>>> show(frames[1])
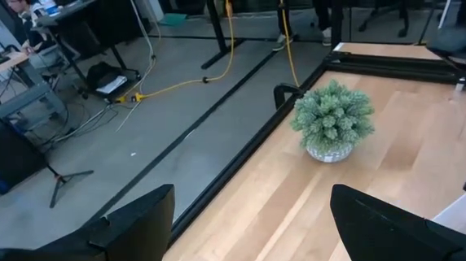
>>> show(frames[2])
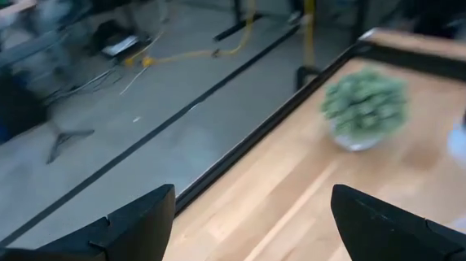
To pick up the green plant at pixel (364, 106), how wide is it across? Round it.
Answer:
14 cm
